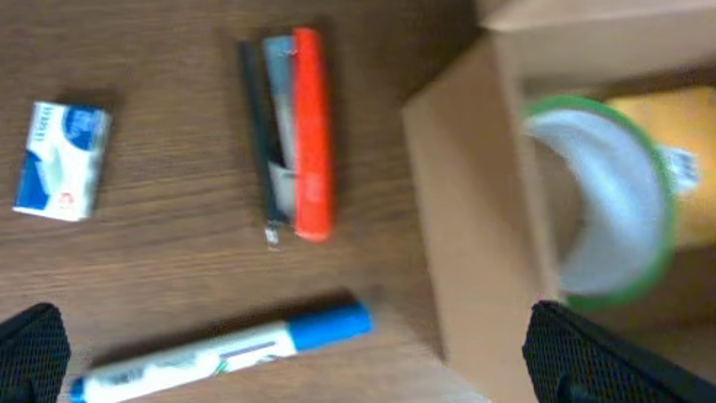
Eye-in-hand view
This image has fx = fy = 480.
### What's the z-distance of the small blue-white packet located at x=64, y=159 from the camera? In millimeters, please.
~220mm

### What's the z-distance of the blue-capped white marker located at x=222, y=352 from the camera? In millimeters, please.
~214mm

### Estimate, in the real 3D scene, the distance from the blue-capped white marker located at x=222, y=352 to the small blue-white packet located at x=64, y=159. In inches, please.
~4.5in

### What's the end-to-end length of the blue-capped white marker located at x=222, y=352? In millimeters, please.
~141mm

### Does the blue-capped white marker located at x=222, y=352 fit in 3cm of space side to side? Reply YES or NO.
YES

